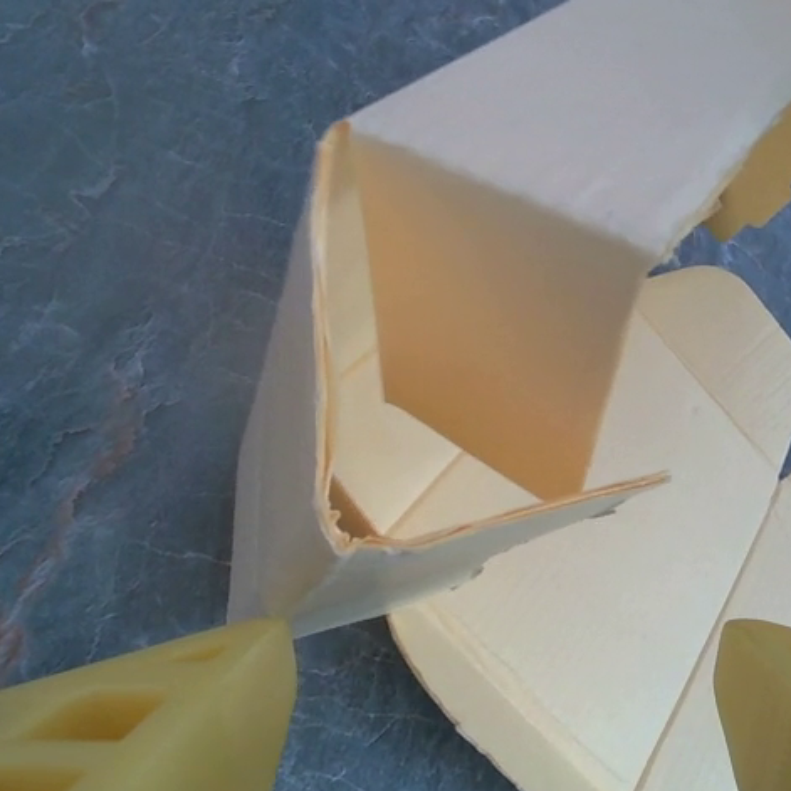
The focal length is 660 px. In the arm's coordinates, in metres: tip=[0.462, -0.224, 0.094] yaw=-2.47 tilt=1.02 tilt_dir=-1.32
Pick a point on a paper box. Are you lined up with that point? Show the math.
Paper box: pixel (521, 286)
Where the gripper would land if lowered straight down: (323, 675)
Offset right in the picture ≈ -0.019 m (as if seen from straight overhead; perspective puts the point's pixel right of the landing spot)
Offset up in the picture ≈ 0.036 m
Picture right, in the arm's axes = (cos(yaw), sin(yaw)) = (cos(-2.47), sin(-2.47)) = (-0.783, -0.622)
Picture up, in the arm's axes = (-sin(yaw), cos(yaw)) = (0.622, -0.783)
Move = offset right · picture right + offset up · picture up = -0.019 · (-0.783, -0.622) + 0.036 · (0.622, -0.783) = (0.037, -0.016) m
New position = tip + move = (0.462, -0.224) + (0.037, -0.016) = (0.499, -0.240) m
Length of the move = √(0.037² + (-0.016)²) = 0.040 m
Lined up (within 0.02 m)? 0.040 ≥ 0.02, so no
